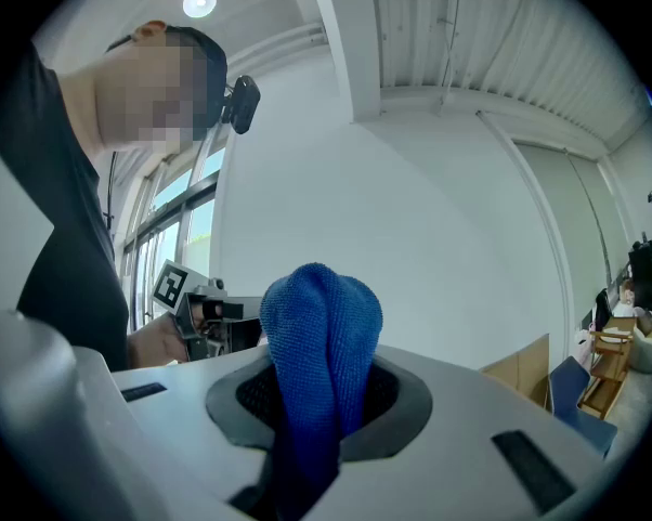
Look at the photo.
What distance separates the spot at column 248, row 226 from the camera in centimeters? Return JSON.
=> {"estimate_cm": 96.0}
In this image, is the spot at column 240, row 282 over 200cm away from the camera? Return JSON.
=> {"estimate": false}
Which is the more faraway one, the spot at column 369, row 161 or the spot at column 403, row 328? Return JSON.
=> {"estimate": "spot at column 369, row 161"}
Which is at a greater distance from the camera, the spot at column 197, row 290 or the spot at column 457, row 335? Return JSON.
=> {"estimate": "spot at column 457, row 335"}
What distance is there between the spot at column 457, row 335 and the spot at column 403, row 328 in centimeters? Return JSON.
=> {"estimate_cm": 28.0}
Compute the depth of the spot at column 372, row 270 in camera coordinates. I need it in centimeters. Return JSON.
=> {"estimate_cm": 75.9}
